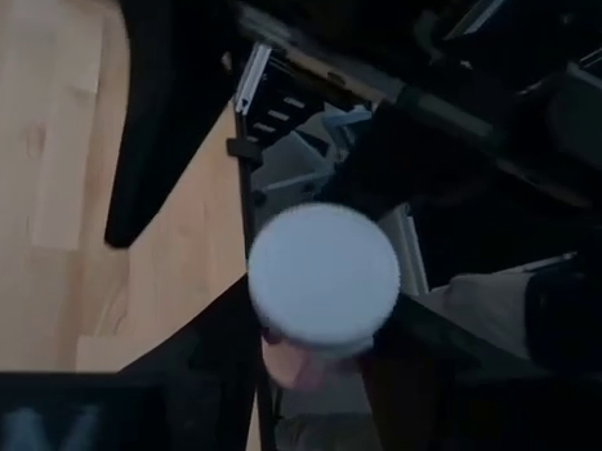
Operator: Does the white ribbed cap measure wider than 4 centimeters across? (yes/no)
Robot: no
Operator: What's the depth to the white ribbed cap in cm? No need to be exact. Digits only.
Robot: 8
